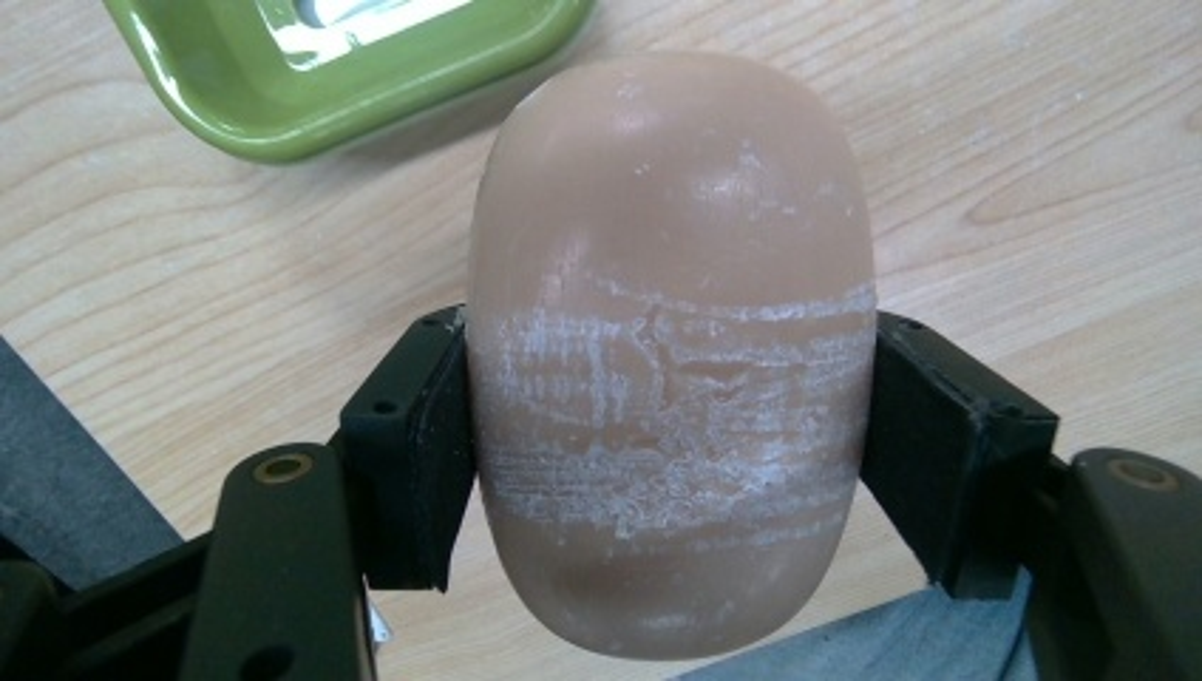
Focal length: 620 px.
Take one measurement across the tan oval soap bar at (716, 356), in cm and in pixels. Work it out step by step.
True span ≈ 5.0 cm
Opposite edges: (469, 356), (871, 356)
Span in the image = 871 - 469 = 402 px
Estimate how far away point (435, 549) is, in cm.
7.1
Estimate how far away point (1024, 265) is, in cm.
17.5
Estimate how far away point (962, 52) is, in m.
0.15
